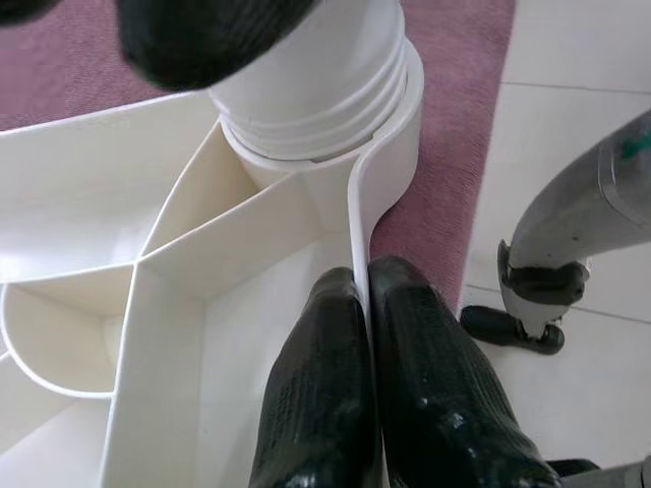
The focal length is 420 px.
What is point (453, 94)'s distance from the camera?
0.176m

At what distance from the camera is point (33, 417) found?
16.4cm

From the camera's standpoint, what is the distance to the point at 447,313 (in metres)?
0.071

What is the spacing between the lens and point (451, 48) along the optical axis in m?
0.189

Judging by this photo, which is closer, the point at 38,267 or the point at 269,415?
the point at 269,415

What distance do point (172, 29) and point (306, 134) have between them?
4.8 cm

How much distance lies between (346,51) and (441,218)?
0.246 feet

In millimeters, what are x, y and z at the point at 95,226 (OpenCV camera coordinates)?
(-118, -8, 207)

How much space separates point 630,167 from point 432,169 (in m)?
0.247

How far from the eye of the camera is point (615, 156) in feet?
1.081

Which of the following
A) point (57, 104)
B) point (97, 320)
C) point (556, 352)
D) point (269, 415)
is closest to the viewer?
point (269, 415)

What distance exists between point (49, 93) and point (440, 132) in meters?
0.240

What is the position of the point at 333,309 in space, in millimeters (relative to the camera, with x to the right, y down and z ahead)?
(1, 11, 72)

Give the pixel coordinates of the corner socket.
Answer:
[393,153]

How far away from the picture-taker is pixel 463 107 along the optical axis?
172 millimetres

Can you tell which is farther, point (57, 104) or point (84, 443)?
point (57, 104)

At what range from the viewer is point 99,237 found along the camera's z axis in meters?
0.203

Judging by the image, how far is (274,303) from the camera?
156 millimetres
